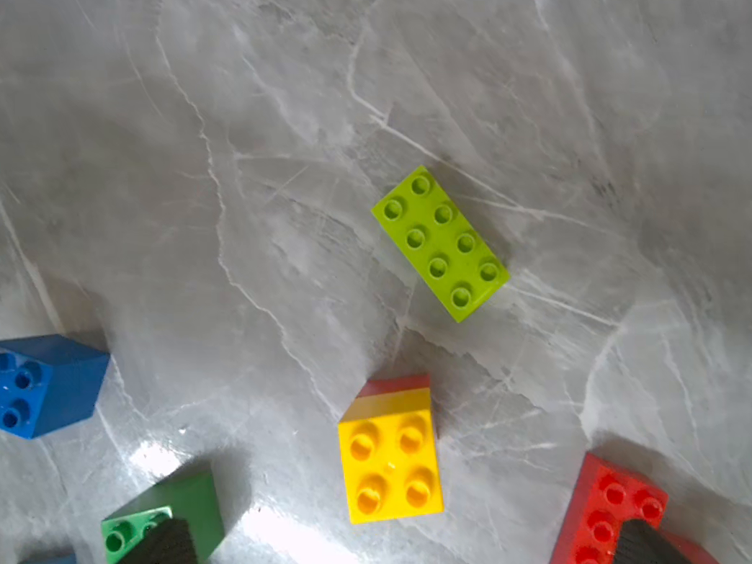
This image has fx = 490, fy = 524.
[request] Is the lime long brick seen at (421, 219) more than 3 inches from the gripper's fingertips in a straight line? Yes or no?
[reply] Yes
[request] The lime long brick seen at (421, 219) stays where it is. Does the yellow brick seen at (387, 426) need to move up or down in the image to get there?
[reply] Up
